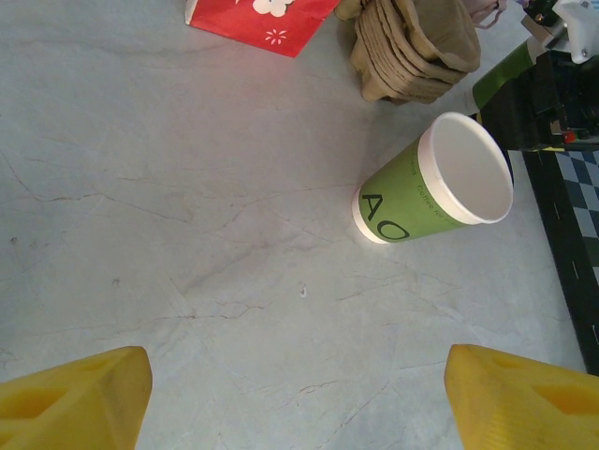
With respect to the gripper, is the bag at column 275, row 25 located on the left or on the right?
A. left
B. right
A. left
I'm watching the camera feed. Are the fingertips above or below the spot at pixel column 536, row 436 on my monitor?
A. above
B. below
A. above
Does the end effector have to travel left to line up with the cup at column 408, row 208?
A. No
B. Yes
A. No
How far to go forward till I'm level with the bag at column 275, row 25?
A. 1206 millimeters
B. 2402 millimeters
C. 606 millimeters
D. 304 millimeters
D. 304 millimeters
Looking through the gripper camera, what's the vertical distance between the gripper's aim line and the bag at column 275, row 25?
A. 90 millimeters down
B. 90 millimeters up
B. 90 millimeters up
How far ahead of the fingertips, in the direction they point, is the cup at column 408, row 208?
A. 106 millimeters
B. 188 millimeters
B. 188 millimeters
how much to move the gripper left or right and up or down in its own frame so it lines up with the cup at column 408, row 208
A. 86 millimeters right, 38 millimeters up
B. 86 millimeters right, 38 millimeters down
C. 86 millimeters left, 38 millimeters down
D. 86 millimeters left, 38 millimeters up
B. 86 millimeters right, 38 millimeters down
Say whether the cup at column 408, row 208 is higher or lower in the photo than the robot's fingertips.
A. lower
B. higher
B. higher
